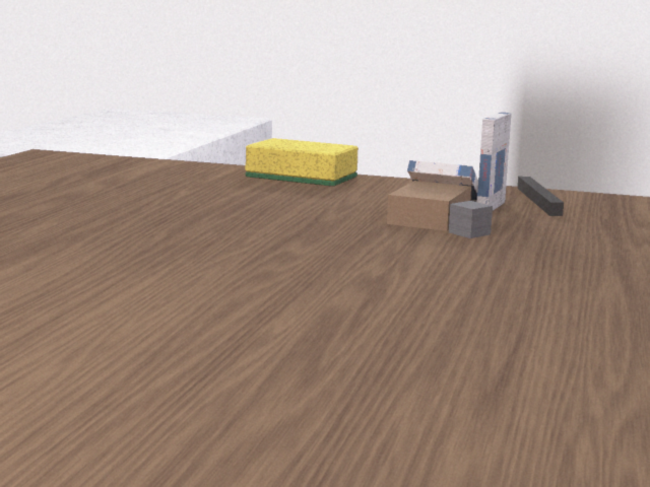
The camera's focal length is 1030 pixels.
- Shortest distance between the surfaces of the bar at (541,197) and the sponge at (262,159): 0.189 metres
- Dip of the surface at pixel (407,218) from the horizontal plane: 90°
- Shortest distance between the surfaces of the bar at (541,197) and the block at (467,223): 0.115 metres
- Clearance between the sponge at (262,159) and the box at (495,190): 0.181 metres
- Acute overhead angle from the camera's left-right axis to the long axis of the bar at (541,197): 88°
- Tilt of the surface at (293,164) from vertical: 0°
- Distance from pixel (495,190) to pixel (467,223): 0.130 metres
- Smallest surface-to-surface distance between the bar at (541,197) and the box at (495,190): 0.033 metres
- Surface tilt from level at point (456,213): 90°
